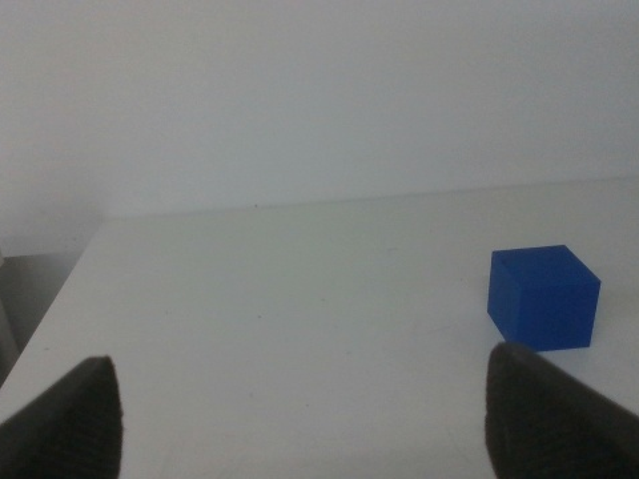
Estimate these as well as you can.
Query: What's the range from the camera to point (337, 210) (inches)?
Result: 25.2 in.
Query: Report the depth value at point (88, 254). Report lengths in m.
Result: 0.588 m.
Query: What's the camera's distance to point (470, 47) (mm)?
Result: 594 mm.
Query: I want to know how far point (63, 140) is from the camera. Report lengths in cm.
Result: 61.7 cm.
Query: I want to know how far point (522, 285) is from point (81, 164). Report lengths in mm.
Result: 466 mm.
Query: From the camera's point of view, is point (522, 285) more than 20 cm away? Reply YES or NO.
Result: YES.
